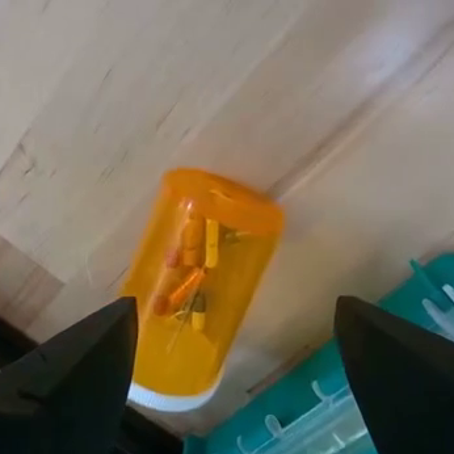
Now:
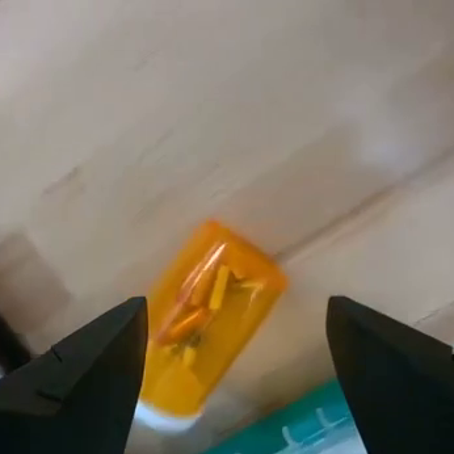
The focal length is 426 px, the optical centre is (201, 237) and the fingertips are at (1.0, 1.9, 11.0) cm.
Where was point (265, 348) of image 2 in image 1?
[281, 290]
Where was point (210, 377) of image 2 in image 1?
[222, 337]
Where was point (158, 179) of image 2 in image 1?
[112, 132]
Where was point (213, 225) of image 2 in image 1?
[177, 177]
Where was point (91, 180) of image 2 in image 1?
[40, 151]
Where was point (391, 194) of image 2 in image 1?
[381, 100]
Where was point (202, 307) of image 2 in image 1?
[197, 266]
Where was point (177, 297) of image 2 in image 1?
[163, 262]
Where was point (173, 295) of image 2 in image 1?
[157, 262]
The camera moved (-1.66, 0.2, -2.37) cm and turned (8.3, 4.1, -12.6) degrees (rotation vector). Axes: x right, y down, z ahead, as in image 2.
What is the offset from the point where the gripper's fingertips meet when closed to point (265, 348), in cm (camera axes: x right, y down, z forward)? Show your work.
Match in image 1: (281, 290)
Lens distortion: small
With the camera's turn undone = (281, 290) rotated by (-8.3, -4.1, 12.6) degrees = (231, 366)
Parallax in x = 231 − 265 = -34 px
Pixels from centre = 231 − 201 = 30 px
Depth = (focal length × move right − pixels from centre × move ahead) / parallax = (426 × (-1.66) − 30 × (-2.37)) / (-34) = (-707.16 − (-71.1)) / (-34) = -636.06 / (-34) = 18.7 cm
Right of the camera = (x − centre x) × depth / focal length = (265 − 201) × 18.7 / 426 = 2.8 cm
Down from the camera = (y − centre y) × depth / focal length = (348 − 237) × 18.7 / 426 = 4.9 cm
From the fingertips = (right, down, depth) − fingertips = (2.8, 4.9, 18.7) − (1.0, 1.9, 11.0) = (1.8, 3.0, 7.7) cm
Between the fingers? no
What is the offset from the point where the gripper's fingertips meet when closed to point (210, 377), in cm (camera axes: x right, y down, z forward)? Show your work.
Match in image 1: (222, 337)
Lens distortion: small
With the camera's turn undone = (222, 337) rotated by (-8.3, -4.1, 12.6) degrees = (162, 403)
Parallax in x = 162 − 210 = -48 px
Pixels from centre = 162 − 201 = -39 px
Depth = (focal length × move right − pixels from centre × move ahead) / parallax = (426 × (-1.66) − (-39) × (-2.37)) / (-48) = (-707.16 − 92.43) / (-48) = -799.59 / (-48) = 16.7 cm
Right of the camera = (x − centre x) × depth / focal length = (210 − 201) × 16.7 / 426 = 0.4 cm
Down from the camera = (y − centre y) × depth / focal length = (377 − 237) × 16.7 / 426 = 5.5 cm
From the fingertips = (right, down, depth) − fingertips = (0.4, 5.5, 16.7) − (1.0, 1.9, 11.0) = (-0.6, 3.6, 5.7) cm
Between the fingers? no
